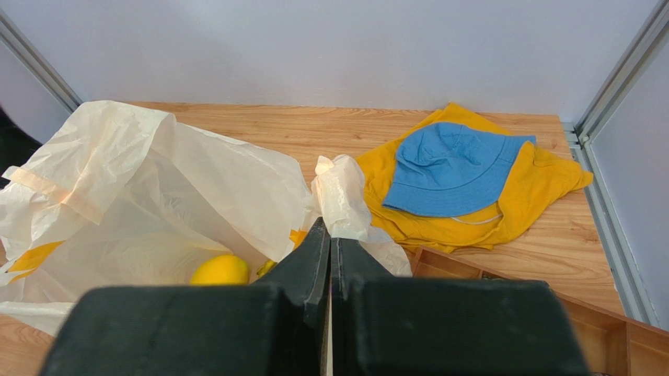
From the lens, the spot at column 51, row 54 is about 0.766 m away.
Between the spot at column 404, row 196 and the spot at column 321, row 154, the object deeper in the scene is the spot at column 321, row 154.
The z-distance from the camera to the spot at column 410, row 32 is 0.587 m.
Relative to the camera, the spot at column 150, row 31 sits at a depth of 0.672 m.
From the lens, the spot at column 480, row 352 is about 0.030 m away.
